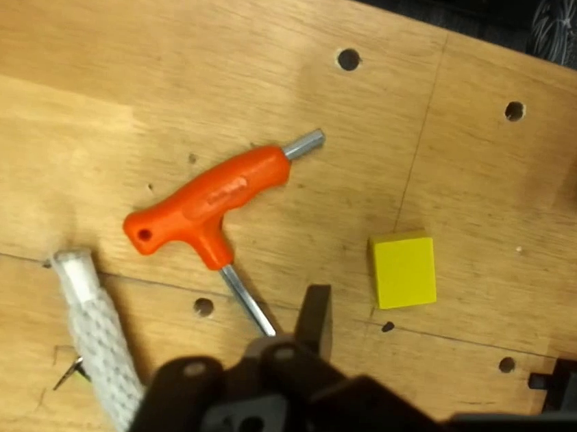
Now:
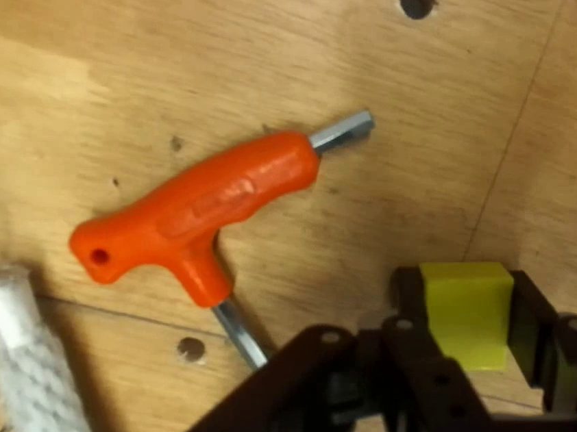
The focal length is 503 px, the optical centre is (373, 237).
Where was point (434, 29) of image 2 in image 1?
[360, 76]
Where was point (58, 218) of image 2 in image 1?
[109, 214]
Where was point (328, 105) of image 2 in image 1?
[294, 128]
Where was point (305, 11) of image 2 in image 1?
[275, 68]
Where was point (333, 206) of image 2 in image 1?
[301, 196]
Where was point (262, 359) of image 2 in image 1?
[257, 309]
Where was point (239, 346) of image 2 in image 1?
[240, 299]
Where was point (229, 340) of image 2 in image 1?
[232, 296]
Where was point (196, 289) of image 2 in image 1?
[208, 257]
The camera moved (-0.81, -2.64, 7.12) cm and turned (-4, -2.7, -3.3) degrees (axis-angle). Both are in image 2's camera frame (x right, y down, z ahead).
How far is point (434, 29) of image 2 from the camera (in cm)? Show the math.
Match in image 1: (360, 76)
Lens distortion: small
With the camera's turn undone = (360, 76) rotated by (4, 2.7, 3.3) degrees = (394, 36)
Disparity in x = 394 - 434 = -40 px
Pixels from centre = 394 - 373 = 21 px
Depth = (focal length · move right - pixels from centre · move ahead) / disparity = (503 · (-0.81) - 21 · 7.12) / (-40) = (-407.43 - 149.52) / (-40) = -556.95 / (-40) = 13.9 cm
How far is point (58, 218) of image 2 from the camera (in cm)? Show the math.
Match in image 1: (109, 214)
Lens distortion: small
With the camera's turn undone = (109, 214) rotated by (4, 2.7, 3.3) degrees = (140, 165)
Disparity in x = 140 - 58 = 82 px
Pixels from centre = 140 - 373 = -233 px
Depth = (focal length · move right - pixels from centre · move ahead) / disparity = (503 · (-0.81) - (-233) · 7.12) / 82 = (-407.43 - (-1658.96)) / 82 = 1251.53 / 82 = 15.3 cm
